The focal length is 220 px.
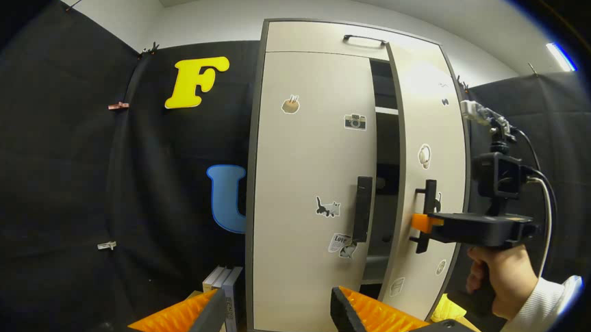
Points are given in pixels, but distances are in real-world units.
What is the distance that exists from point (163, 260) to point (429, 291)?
1087 mm

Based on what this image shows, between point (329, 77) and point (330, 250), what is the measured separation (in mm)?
449

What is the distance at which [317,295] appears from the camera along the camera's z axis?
1.427 ft

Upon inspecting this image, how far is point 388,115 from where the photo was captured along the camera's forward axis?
1.605 ft

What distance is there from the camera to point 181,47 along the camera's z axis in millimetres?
902

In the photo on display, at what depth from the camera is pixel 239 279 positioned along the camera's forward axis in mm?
598

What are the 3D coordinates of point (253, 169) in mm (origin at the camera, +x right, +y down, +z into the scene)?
(-89, 7, 455)

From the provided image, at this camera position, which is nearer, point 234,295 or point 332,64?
point 332,64

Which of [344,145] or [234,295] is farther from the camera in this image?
[234,295]

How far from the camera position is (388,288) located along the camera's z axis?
1.228 ft

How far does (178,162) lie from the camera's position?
854 mm

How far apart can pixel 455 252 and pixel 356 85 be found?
546mm

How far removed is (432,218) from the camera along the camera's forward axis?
1.054 feet

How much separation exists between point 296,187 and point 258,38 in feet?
3.239

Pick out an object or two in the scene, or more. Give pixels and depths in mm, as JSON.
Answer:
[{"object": "shoe cabinet", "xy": [320, 32], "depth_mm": 496}]

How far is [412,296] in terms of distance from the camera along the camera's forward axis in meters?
0.404

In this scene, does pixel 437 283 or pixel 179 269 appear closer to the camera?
pixel 437 283

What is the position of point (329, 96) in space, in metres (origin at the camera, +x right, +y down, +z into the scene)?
(0.079, -0.180, 0.471)
